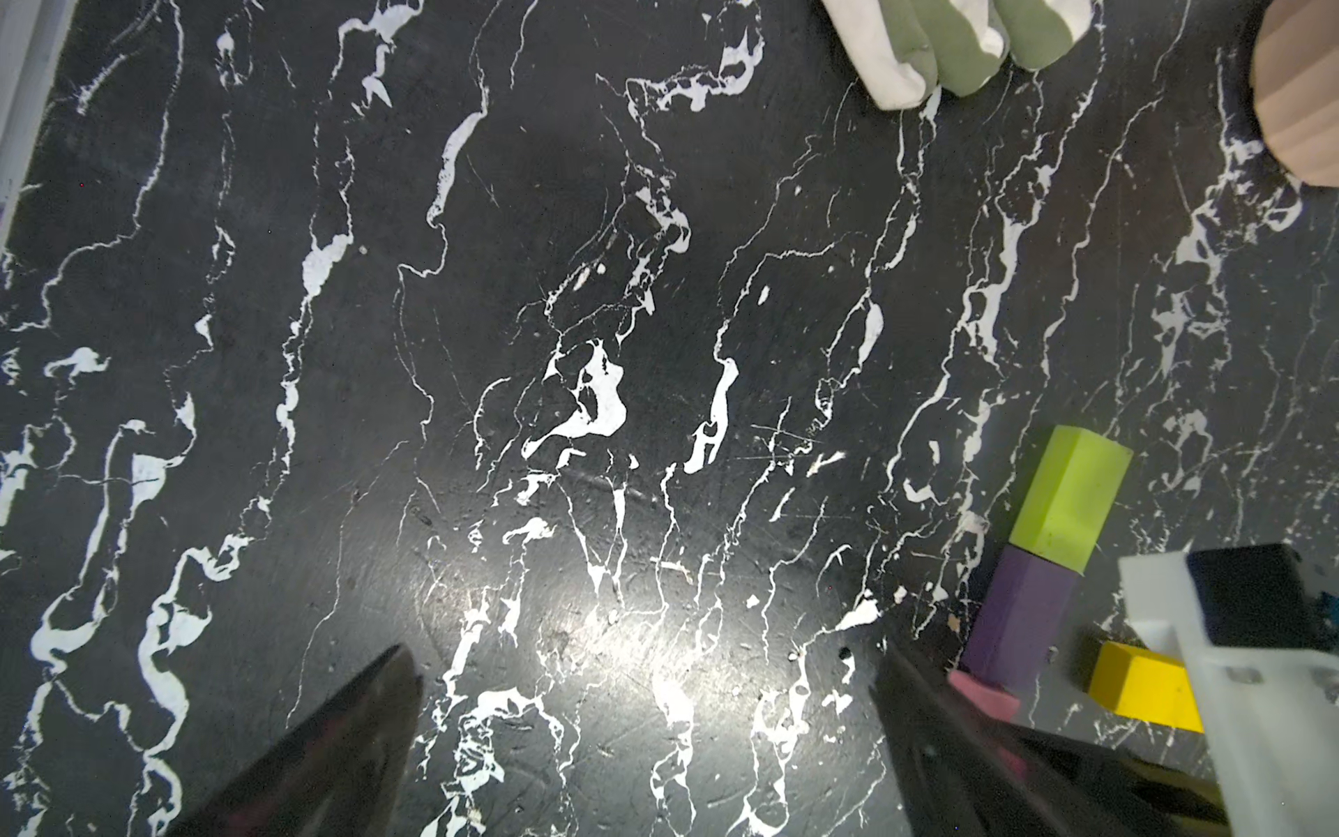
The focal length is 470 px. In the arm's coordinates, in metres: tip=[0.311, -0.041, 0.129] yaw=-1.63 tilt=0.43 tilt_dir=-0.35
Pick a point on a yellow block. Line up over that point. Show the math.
Yellow block: pixel (1141, 684)
Going straight down, the gripper lands at: (622, 510)
Gap right in the image ≈ 0.258 m
Gap up in the image ≈ -0.086 m
Image right, in the arm's axes = (cos(yaw), sin(yaw)) = (cos(-1.63), sin(-1.63)) = (-0.059, -0.998)
Image up, in the arm's axes = (-sin(yaw), cos(yaw)) = (0.998, -0.059)
Move = gap right × image right + gap up × image up = 0.258 × (-0.059, -0.998) + (-0.086) × (0.998, -0.059) = (-0.101, -0.252) m
New position = tip + move = (0.311, -0.041) + (-0.101, -0.252) = (0.210, -0.293) m
Length of the move = √((-0.101)² + (-0.252)²) = 0.271 m
Lined up already (within 0.02 m)? 0.271 ≥ 0.02, so no
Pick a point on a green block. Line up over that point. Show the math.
Green block: pixel (1071, 495)
Going straight down, the gripper lands at: (622, 510)
Gap right in the image ≈ 0.212 m
Gap up in the image ≈ 0.005 m
Image right, in the arm's axes = (cos(yaw), sin(yaw)) = (cos(-1.63), sin(-1.63)) = (-0.059, -0.998)
Image up, in the arm's axes = (-sin(yaw), cos(yaw)) = (0.998, -0.059)
Move = gap right × image right + gap up × image up = 0.212 × (-0.059, -0.998) + 0.005 × (0.998, -0.059) = (-0.008, -0.212) m
New position = tip + move = (0.311, -0.041) + (-0.008, -0.212) = (0.303, -0.253) m
Length of the move = √((-0.008)² + (-0.212)²) = 0.212 m
Lined up already (within 0.02 m)? 0.212 ≥ 0.02, so no
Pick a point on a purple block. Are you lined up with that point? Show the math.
Purple block: pixel (1015, 626)
Going straight down, the gripper lands at: (622, 510)
Gap right in the image ≈ 0.187 m
Gap up in the image ≈ -0.054 m
Image right, in the arm's axes = (cos(yaw), sin(yaw)) = (cos(-1.63), sin(-1.63)) = (-0.059, -0.998)
Image up, in the arm's axes = (-sin(yaw), cos(yaw)) = (0.998, -0.059)
Move = gap right × image right + gap up × image up = 0.187 × (-0.059, -0.998) + (-0.054) × (0.998, -0.059) = (-0.065, -0.183) m
New position = tip + move = (0.311, -0.041) + (-0.065, -0.183) = (0.246, -0.224) m
Length of the move = √((-0.065)² + (-0.183)²) = 0.194 m
Lined up (within 0.02 m)? 0.194 ≥ 0.02, so no
